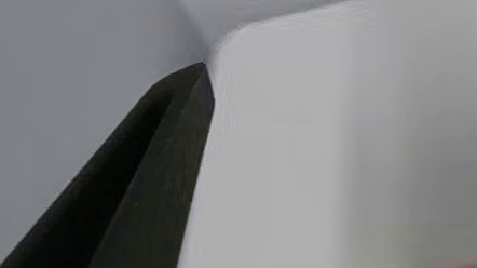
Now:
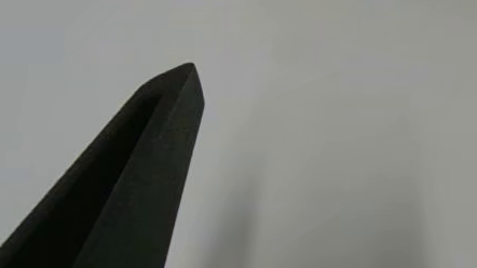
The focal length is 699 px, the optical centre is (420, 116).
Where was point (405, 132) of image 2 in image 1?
out of view
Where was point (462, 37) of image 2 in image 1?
out of view
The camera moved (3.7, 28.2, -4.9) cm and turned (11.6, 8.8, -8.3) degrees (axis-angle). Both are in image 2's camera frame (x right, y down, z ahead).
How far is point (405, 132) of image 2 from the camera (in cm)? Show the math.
Same point in image 1: out of view, so can't triangulate
Estimated depth ≈ 25.7 cm
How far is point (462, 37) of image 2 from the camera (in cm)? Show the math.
Same point in image 1: out of view, so can't triangulate
Estimated depth ≈ 29.8 cm
